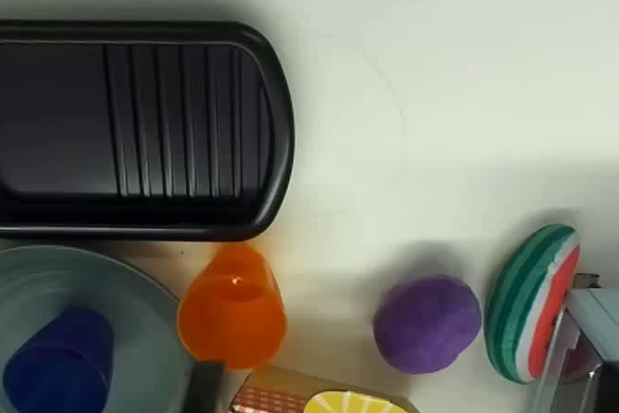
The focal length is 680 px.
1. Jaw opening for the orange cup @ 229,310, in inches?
That'd be about 3.1 in.
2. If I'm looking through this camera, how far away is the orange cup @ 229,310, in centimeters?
Looks like 52.5 cm.
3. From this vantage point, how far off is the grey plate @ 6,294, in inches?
About 22.0 in.
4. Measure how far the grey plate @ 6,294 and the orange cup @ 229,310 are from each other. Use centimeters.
About 18.9 cm apart.
